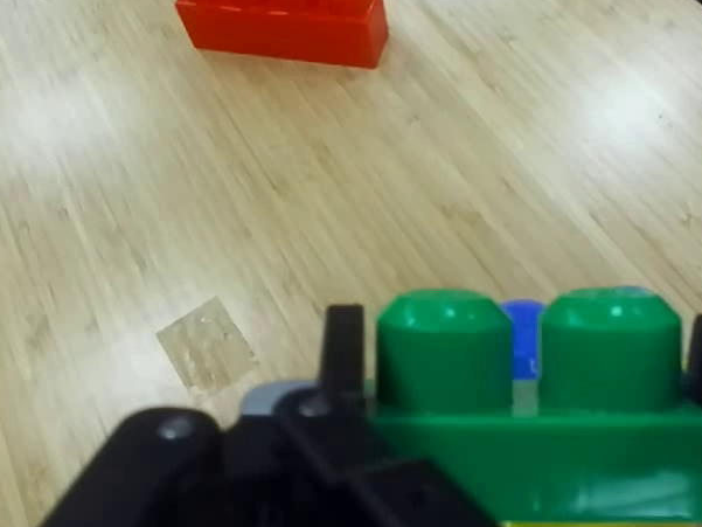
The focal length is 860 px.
How far would I have to move to get from the green two-stud block near 546,464 to the spot at 220,354 in a straight line? Answer: 0.318 m
Of the green two-stud block near 546,464 and the spot at 132,159, which lies nearer to the camera? Answer: the green two-stud block near 546,464
Estimate the distance between the camera and the spot at 387,139. Answer: 0.505 m
How much distance separates the camera from the spot at 550,151? Answer: 0.478 m
I need the actual distance from the spot at 109,291 to the spot at 641,161, not the on-screen one. Answer: 0.304 m
